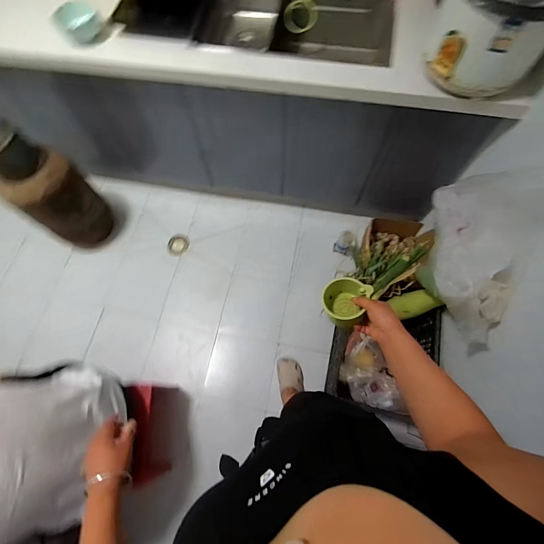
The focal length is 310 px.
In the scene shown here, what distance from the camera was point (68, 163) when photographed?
4.175 ft

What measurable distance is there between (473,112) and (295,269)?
0.965 metres

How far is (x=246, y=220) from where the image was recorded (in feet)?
5.681

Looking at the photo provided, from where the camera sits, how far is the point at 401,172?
1360 millimetres

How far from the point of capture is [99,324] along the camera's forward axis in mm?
1550

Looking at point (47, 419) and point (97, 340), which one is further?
point (97, 340)

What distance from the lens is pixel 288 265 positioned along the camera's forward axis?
164.9 centimetres

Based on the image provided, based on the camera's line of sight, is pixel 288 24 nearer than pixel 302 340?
Yes

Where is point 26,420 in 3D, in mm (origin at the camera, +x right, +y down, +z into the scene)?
(-580, 351, 714)

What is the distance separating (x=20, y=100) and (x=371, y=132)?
168.4 cm

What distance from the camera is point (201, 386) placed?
1458 mm

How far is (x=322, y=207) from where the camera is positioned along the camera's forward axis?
5.484ft

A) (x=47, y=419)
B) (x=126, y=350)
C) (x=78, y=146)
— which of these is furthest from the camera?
(x=78, y=146)

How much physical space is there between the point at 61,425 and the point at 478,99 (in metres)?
1.519

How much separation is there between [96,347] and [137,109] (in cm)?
122.8

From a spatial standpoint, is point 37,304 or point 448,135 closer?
point 448,135

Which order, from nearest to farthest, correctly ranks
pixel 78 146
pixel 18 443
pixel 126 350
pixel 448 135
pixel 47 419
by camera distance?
1. pixel 18 443
2. pixel 47 419
3. pixel 448 135
4. pixel 126 350
5. pixel 78 146

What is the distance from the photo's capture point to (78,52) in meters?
1.062

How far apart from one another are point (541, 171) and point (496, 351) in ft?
1.732

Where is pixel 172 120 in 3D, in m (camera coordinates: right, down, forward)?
(-0.519, -0.792, 1.585)

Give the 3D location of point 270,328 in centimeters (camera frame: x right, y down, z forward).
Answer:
(-1.1, 28.2, 153.5)

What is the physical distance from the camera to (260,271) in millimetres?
1622

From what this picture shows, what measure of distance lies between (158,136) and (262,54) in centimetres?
80.1
